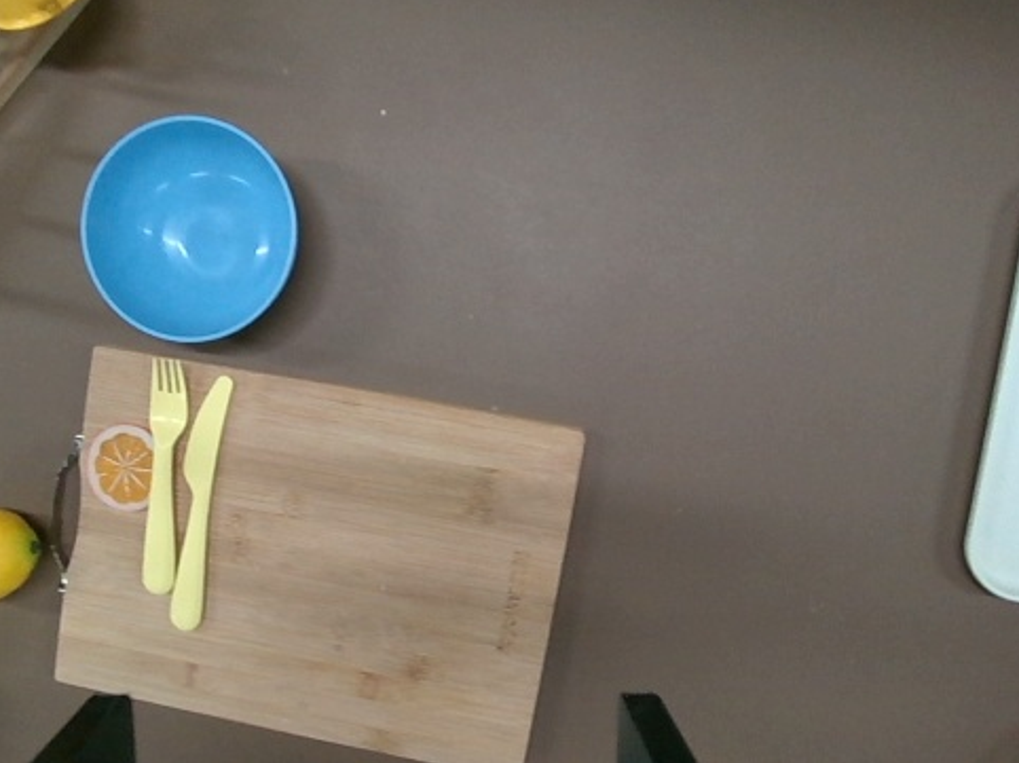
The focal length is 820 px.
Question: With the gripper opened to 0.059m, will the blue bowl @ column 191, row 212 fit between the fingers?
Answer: No

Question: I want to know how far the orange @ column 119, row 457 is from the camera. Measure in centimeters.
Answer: About 55.1cm

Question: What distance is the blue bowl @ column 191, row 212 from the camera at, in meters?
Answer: About 0.535m

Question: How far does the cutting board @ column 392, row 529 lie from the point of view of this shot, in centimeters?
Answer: About 53.8cm

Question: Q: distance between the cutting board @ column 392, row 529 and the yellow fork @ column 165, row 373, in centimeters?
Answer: About 18.2cm

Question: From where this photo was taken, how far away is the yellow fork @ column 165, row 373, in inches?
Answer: About 21.3in

